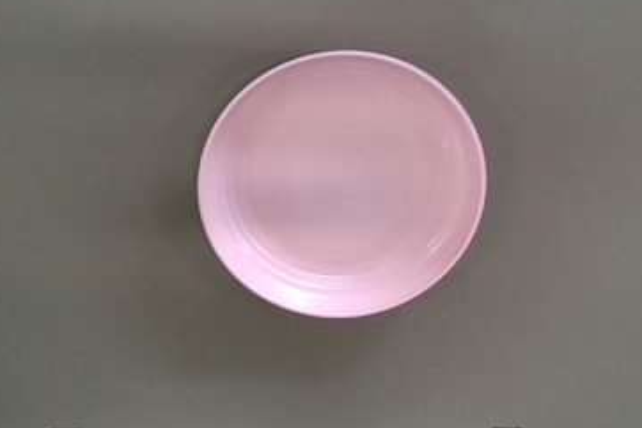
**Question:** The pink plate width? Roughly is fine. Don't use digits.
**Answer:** Twenty centimetres.

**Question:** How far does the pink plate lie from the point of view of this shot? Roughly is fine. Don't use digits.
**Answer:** Fifty centimetres.

